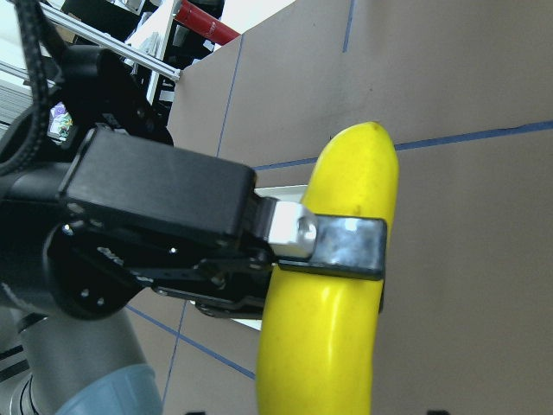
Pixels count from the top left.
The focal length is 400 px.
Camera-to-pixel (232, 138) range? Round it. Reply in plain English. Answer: The range from the camera to pixel (232, 138) is 98 cm.
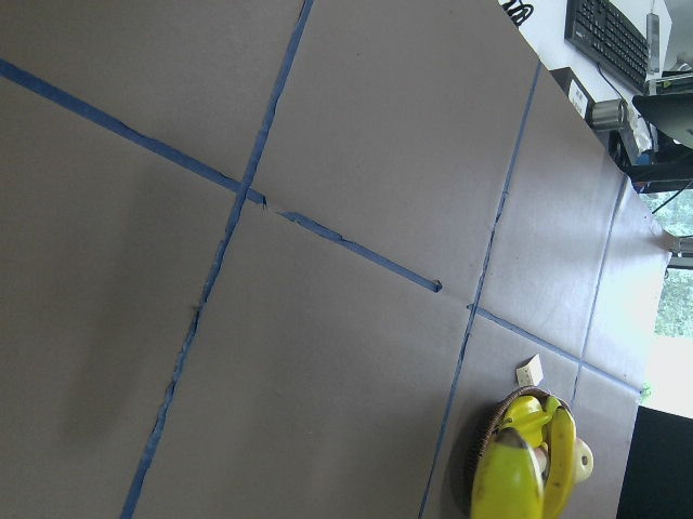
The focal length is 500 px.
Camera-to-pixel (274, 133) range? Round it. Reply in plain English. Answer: The range from the camera to pixel (274, 133) is 46 cm.
